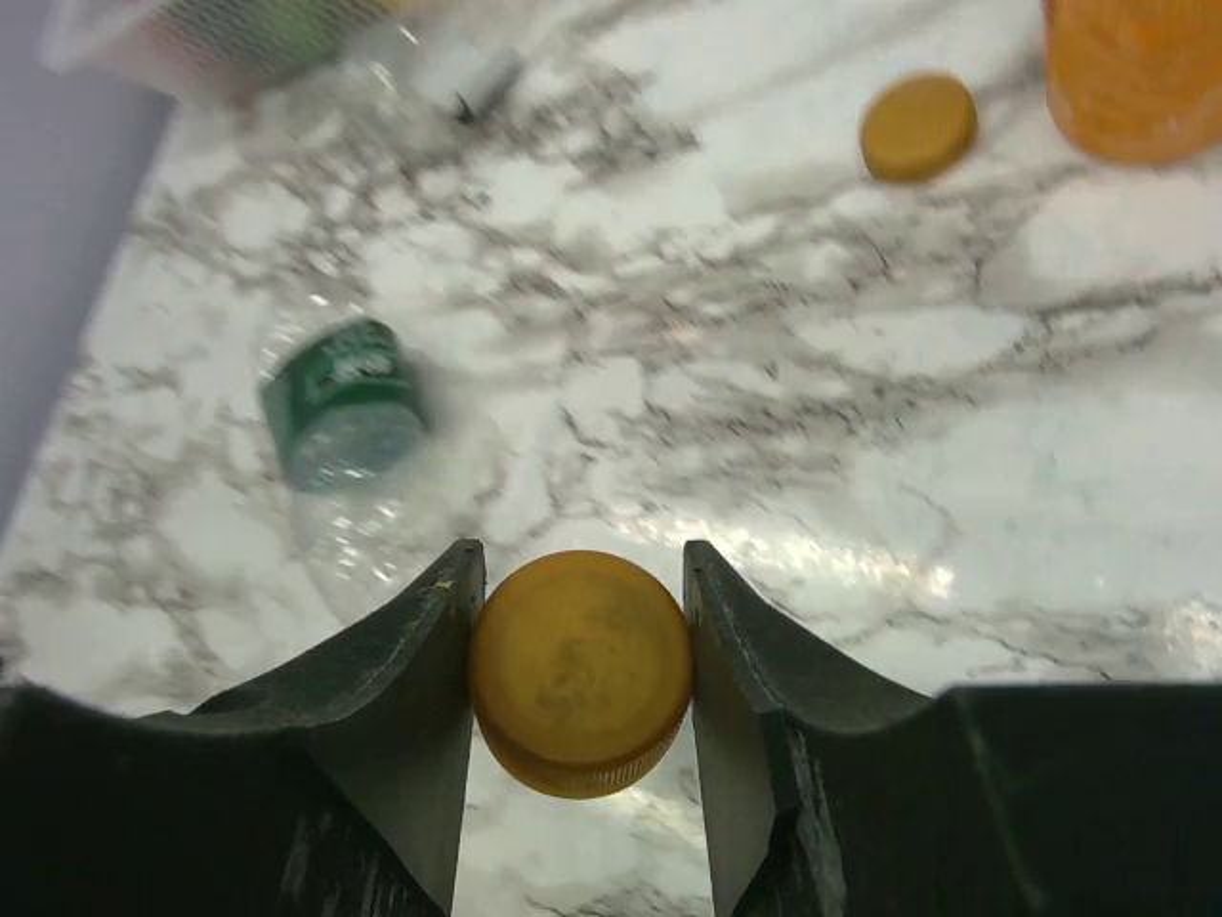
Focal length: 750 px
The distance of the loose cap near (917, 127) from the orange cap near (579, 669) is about 24.1 cm.
